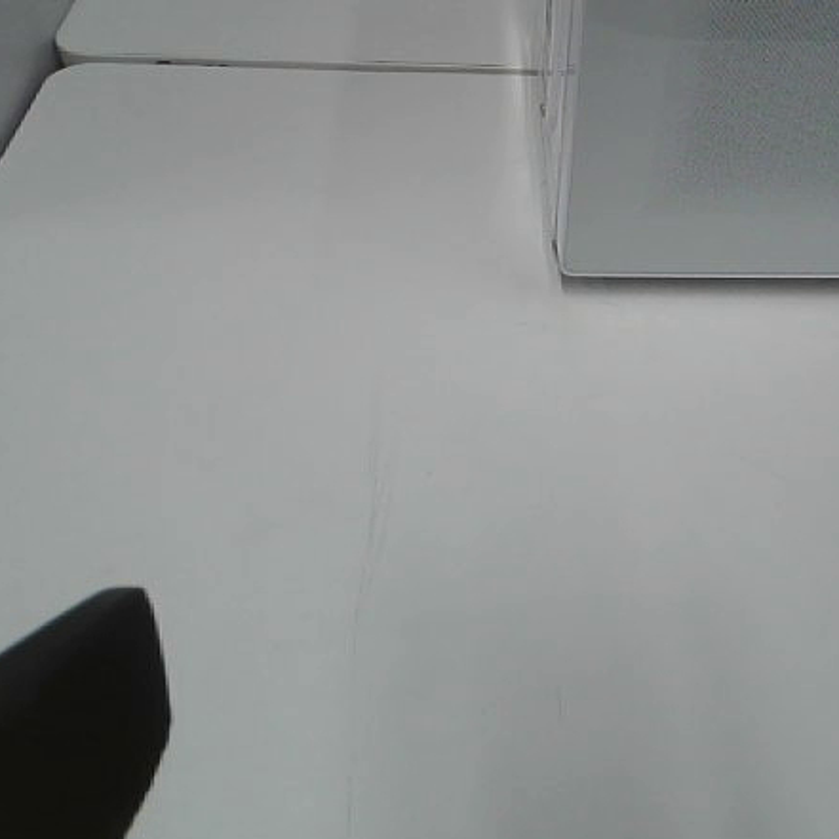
In this image, the microwave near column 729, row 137 sits on the gripper's right.
Only counting the approach direction, the microwave is forward of the fingertip plane by 16.0 inches.
In the eye-in-hand camera, the up/down gap between the gripper's aim and the microwave is 1.3 inches up.
